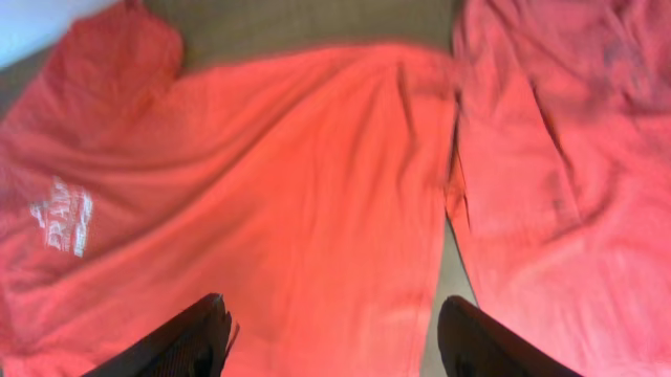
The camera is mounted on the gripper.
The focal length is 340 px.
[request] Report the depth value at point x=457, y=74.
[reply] 38 cm.
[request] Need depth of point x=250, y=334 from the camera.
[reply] 45 cm.
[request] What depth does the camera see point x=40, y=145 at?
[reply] 50 cm.
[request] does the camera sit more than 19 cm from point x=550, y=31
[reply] Yes.
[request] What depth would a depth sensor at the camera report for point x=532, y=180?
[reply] 37 cm.
